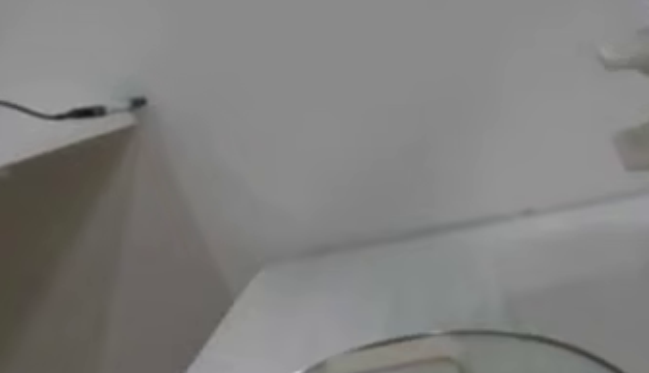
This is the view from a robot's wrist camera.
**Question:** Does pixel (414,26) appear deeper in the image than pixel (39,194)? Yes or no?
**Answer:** no

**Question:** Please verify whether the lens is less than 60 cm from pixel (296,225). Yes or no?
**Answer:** no

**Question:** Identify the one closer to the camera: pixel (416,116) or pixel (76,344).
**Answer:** pixel (416,116)

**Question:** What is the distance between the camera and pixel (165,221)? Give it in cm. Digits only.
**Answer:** 78

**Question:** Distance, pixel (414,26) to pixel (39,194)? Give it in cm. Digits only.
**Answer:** 48

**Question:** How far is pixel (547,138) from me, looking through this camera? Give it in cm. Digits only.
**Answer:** 69

